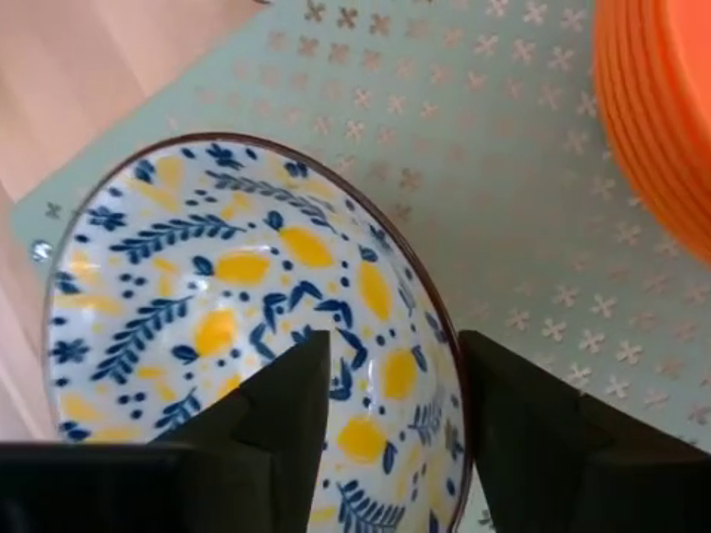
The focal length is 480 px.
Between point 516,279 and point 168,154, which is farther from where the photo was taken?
point 516,279

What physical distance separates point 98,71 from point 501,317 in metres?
0.34

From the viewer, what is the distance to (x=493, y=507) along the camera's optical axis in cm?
8.6

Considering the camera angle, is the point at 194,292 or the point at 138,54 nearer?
the point at 194,292

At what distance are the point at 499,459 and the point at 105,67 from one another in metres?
0.37

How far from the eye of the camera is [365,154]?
0.525 ft

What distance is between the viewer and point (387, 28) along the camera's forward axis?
0.15 meters

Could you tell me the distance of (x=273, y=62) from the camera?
0.17m

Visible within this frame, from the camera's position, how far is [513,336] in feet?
0.50

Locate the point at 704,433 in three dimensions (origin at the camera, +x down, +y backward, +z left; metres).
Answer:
(0.050, -0.142, -0.104)

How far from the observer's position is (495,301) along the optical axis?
154 mm

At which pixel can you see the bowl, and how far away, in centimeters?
(214, 296), 14.9 centimeters

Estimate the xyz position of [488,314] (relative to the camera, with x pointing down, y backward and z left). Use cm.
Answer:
(1.6, -15.5, -4.3)

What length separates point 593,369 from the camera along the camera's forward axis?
0.15m

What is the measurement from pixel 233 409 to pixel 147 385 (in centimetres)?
9.4

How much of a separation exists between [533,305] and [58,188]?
18.8 centimetres

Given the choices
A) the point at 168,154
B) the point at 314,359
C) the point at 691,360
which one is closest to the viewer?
the point at 314,359

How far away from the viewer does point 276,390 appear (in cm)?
7.4
